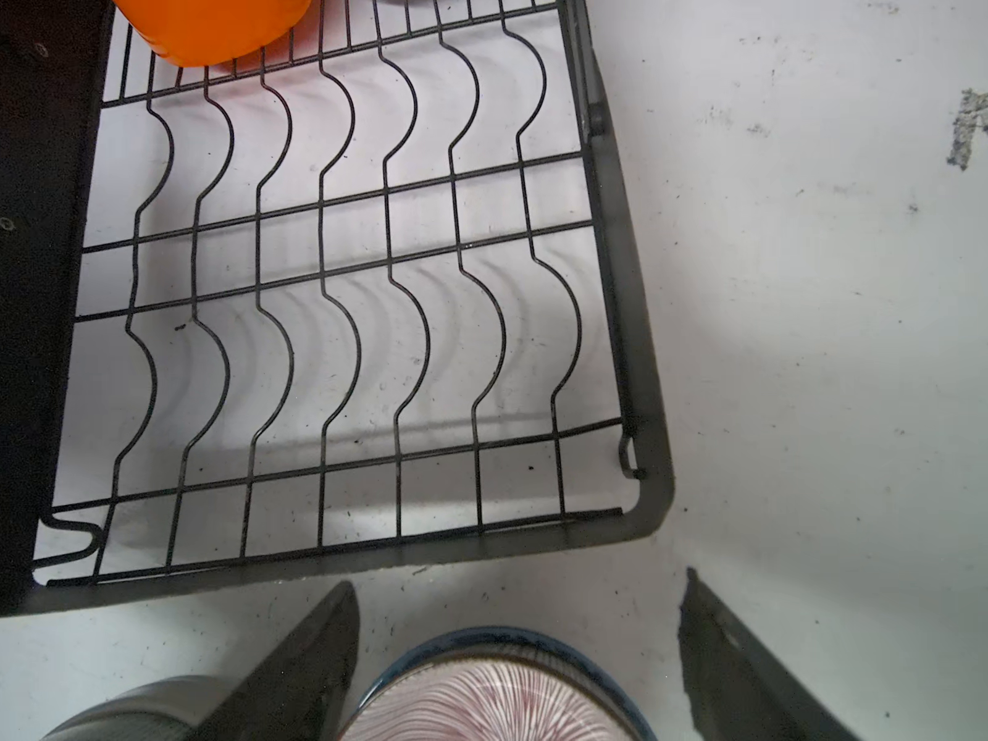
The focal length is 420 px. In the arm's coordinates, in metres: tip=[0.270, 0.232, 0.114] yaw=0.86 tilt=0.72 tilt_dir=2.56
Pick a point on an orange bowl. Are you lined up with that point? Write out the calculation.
Orange bowl: at (196, 32)
Going straight down, the gripper lands at: (540, 537)
Gap right in the image: about -0.182 m
Gap up in the image: about 0.246 m
Image right, in the arm's axes = (cos(yaw), sin(yaw)) = (cos(0.86), sin(0.86)) = (0.652, 0.758)
Image up, in the arm's axes = (-sin(yaw), cos(yaw)) = (-0.758, 0.652)
Move = gap right * image right + gap up * image up = -0.182 * (0.652, 0.758) + 0.246 * (-0.758, 0.652) = (-0.305, 0.022) m
Target = tip + move = (0.270, 0.232) + (-0.305, 0.022) = (-0.035, 0.254) m
Distance to move = sqrt((-0.305)^2 + 0.022^2) = 0.306 m
Lined up (within 0.02 m)? 0.306 >= 0.02, so no
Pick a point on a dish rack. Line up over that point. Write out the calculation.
Dish rack: at (291, 338)
Going straight down, the gripper lands at: (540, 537)
Gap right in the image: about -0.124 m
Gap up in the image: about 0.089 m
Image right, in the arm's axes = (cos(yaw), sin(yaw)) = (cos(0.86), sin(0.86)) = (0.652, 0.758)
Image up, in the arm's axes = (-sin(yaw), cos(yaw)) = (-0.758, 0.652)
Move = gap right * image right + gap up * image up = -0.124 * (0.652, 0.758) + 0.089 * (-0.758, 0.652) = (-0.148, -0.036) m
Target = tip + move = (0.270, 0.232) + (-0.148, -0.036) = (0.122, 0.196) m
Distance to move = sqrt((-0.148)^2 + (-0.036)^2) = 0.152 m
Already lined up (within 0.02 m)? 0.152 >= 0.02, so no
